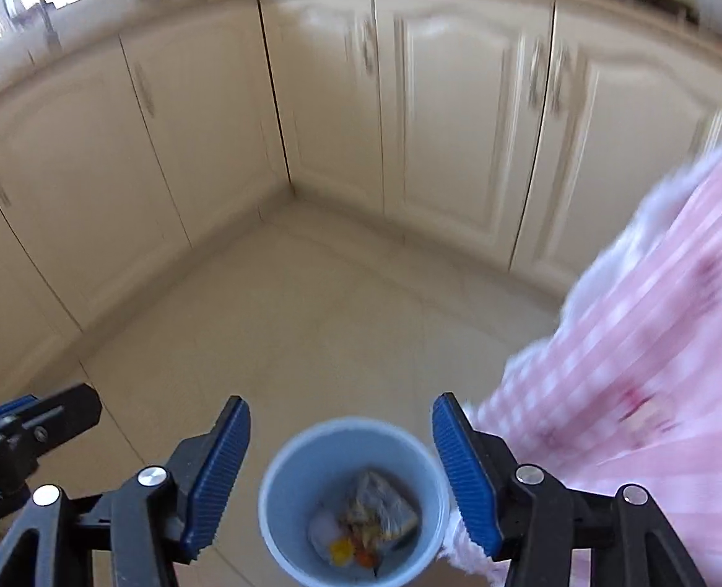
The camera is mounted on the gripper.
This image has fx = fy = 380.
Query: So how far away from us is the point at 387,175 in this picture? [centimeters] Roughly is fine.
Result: 103 centimeters.
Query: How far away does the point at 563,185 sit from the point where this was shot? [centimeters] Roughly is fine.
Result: 71 centimeters.
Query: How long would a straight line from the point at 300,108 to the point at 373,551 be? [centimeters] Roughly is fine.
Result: 115 centimeters.
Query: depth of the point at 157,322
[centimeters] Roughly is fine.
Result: 101 centimeters.
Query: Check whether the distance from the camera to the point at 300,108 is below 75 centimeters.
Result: No.
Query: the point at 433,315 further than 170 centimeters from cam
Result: No.
